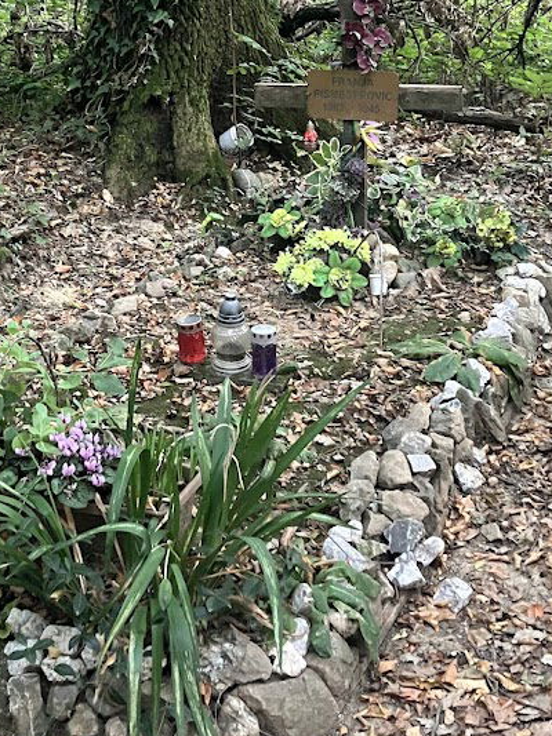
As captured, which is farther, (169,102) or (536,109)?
(536,109)

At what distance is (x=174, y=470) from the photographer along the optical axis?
2659 mm

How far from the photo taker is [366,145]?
4.80 metres

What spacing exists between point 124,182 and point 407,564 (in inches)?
118

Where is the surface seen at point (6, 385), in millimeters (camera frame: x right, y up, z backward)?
(-827, -54, -2902)

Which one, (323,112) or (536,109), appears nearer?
(323,112)

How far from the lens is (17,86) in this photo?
618 cm

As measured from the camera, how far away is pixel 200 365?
3763 millimetres

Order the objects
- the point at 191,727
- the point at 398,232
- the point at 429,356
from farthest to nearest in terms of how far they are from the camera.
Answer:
the point at 398,232
the point at 429,356
the point at 191,727

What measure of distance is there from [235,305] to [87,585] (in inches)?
54.4

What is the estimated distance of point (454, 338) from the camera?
4053 mm

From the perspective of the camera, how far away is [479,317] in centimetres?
428

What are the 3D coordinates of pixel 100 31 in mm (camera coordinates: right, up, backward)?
(-1070, 2066, -5603)

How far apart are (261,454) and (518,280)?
2171 mm

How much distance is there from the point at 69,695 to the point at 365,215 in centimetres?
277

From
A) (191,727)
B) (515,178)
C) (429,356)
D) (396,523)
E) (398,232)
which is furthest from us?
(515,178)

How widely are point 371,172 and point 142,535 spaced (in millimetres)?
3051

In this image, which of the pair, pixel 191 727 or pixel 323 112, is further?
pixel 323 112

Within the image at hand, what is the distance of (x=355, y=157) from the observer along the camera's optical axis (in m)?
4.54

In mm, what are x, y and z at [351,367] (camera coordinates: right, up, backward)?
(288, 12, -3842)

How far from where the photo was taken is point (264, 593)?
2703mm

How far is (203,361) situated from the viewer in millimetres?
3774

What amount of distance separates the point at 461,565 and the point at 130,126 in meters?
3.23
